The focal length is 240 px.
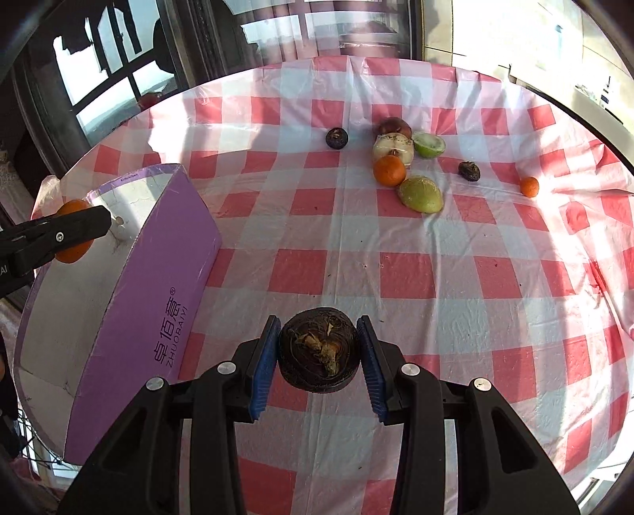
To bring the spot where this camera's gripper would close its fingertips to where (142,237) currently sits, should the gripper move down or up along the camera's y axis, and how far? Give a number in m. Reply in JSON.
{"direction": "up", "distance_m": 0.056}

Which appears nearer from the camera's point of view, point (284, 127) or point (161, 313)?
point (161, 313)

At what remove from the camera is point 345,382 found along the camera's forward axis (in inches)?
3.99

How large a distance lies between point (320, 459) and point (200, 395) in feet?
0.495

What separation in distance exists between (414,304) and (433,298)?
21mm

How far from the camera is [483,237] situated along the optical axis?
25.4cm

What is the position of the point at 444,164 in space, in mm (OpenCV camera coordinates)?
(213, -165, 349)

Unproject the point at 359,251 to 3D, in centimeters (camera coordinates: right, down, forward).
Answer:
(4.5, -1.2, 26.4)

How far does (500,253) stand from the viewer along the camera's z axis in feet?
0.778

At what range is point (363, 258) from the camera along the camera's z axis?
25.8cm

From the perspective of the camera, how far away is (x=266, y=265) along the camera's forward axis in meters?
0.268

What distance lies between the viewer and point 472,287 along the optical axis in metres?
0.219

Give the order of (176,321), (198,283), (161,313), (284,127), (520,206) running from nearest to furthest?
1. (161,313)
2. (176,321)
3. (198,283)
4. (520,206)
5. (284,127)

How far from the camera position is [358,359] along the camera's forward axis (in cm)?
10.5

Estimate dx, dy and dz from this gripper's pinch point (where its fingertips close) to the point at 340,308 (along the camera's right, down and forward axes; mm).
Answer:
(20, 6, 98)

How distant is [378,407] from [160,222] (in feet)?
0.677

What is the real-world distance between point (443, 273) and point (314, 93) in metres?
0.350

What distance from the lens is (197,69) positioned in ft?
1.083

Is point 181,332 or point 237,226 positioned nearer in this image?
point 181,332

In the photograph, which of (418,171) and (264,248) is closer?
(264,248)

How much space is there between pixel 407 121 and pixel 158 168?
40.4 cm

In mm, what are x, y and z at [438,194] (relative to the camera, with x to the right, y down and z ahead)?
(155, -88, 278)

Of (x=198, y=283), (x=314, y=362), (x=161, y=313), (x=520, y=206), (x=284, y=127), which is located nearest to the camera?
(x=314, y=362)

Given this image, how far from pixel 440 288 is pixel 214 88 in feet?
1.542

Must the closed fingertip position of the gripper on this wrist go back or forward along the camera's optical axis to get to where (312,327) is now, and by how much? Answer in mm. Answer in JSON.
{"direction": "back", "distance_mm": 22}

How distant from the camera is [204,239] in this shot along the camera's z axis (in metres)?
0.254

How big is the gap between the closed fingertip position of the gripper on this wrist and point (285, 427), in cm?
11.1
